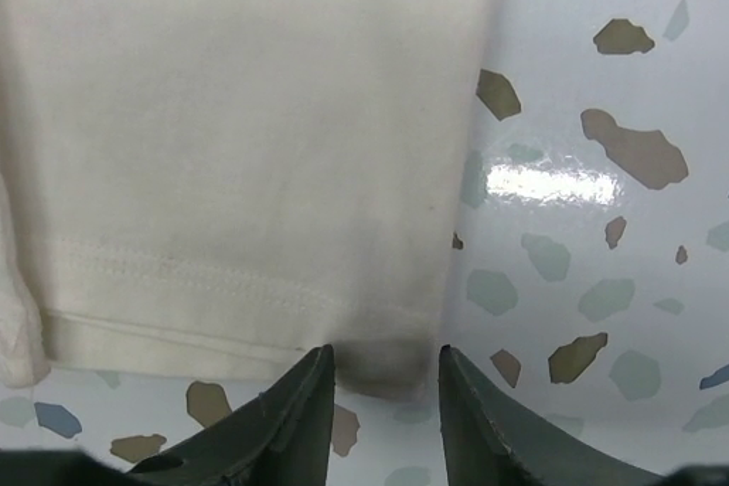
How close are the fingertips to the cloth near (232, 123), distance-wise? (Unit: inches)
approx. 2.8 inches
